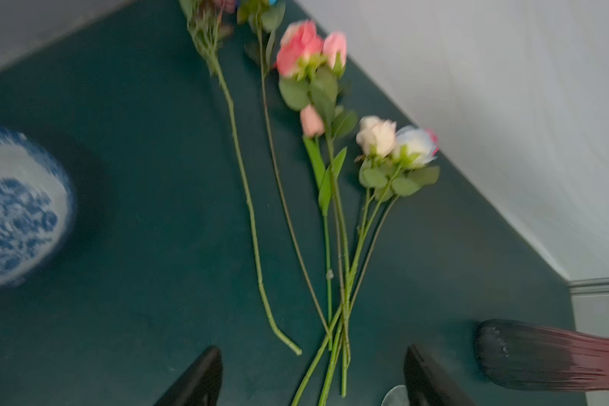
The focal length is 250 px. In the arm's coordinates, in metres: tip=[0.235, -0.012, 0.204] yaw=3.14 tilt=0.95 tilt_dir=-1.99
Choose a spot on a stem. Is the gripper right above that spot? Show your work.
Stem: pixel (214, 60)
Spot straight below the gripper: (216, 339)
Gap right in the image ≈ -0.048 m
Gap up in the image ≈ 0.314 m
Image right, in the arm's axes = (cos(yaw), sin(yaw)) = (cos(3.14), sin(3.14)) = (-1.000, 0.002)
Image up, in the arm's axes = (-sin(yaw), cos(yaw)) = (-0.002, -1.000)
Move = gap right × image right + gap up × image up = -0.048 × (-1.000, 0.002) + 0.314 × (-0.002, -1.000) = (0.047, -0.314) m
Target = tip + move = (0.235, -0.012) + (0.047, -0.314) = (0.282, -0.326) m
Distance to move = √(0.047² + (-0.314)²) = 0.317 m
Lined up (within 0.02 m)? 0.317 ≥ 0.02, so no
